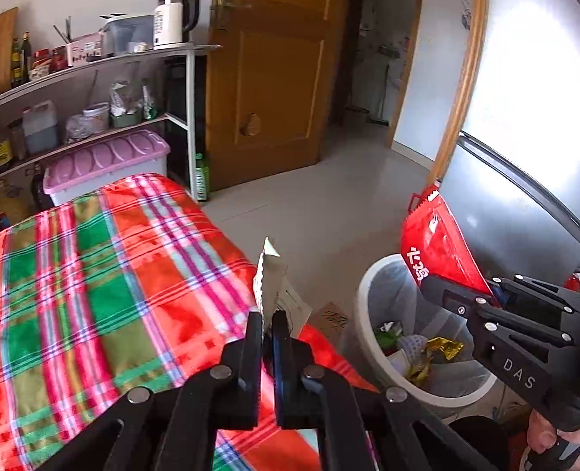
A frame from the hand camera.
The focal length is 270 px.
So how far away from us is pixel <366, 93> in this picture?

294.1 cm.

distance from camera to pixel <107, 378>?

14.2 cm.

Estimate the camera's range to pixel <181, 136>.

107.2 cm.

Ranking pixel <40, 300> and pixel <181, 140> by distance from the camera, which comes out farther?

Pixel <181, 140>.

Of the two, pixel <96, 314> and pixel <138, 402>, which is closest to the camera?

Pixel <138, 402>.

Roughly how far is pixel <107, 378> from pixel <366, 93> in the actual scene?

357.0 cm.

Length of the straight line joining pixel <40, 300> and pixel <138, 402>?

23.6 cm.

